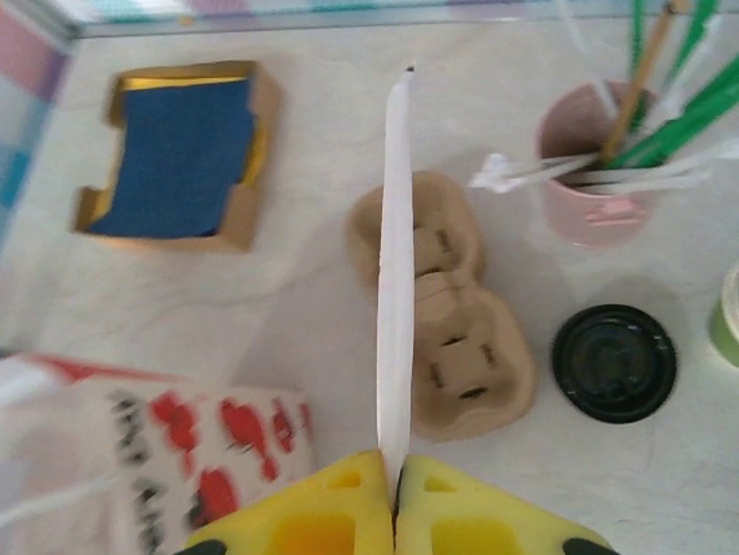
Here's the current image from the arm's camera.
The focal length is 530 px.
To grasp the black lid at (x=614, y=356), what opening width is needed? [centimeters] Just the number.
9.0

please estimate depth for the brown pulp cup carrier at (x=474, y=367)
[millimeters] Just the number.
431

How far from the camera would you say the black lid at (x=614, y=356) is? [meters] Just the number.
0.416

